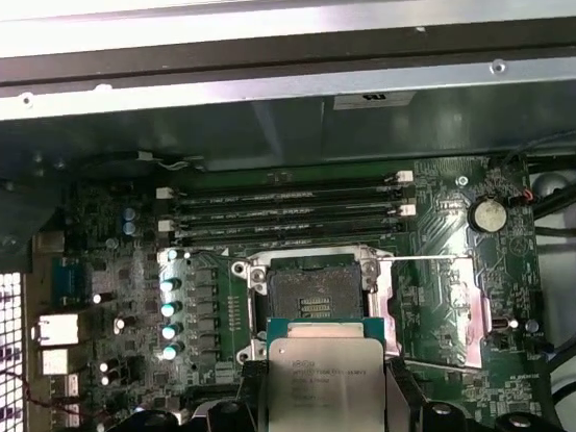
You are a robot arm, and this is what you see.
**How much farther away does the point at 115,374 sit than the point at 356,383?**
The camera's distance to the point at 115,374 is greater than its distance to the point at 356,383 by 110 millimeters.

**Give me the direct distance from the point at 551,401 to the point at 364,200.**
A straight line from the point at 551,401 to the point at 364,200 would be 166 millimeters long.

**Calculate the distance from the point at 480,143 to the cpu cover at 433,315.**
The vector from the point at 480,143 to the cpu cover at 433,315 has a length of 109 millimeters.

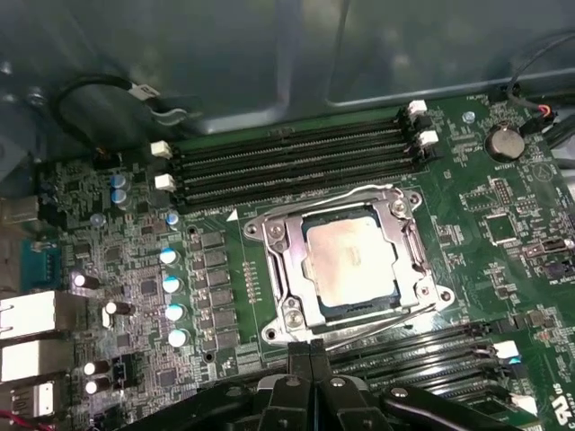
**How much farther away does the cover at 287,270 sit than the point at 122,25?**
The camera's distance to the cover at 287,270 is greater than its distance to the point at 122,25 by 47 millimeters.

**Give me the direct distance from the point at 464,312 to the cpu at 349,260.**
A straight line from the point at 464,312 to the cpu at 349,260 would be 67 millimeters long.

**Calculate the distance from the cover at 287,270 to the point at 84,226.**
The vector from the cover at 287,270 to the point at 84,226 has a length of 113 millimeters.

